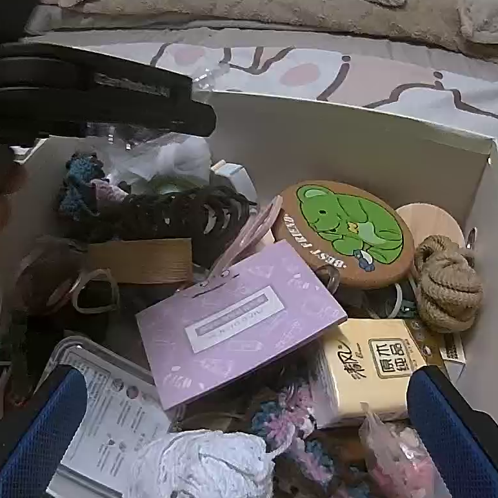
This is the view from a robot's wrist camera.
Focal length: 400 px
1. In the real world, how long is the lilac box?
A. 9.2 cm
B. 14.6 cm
A
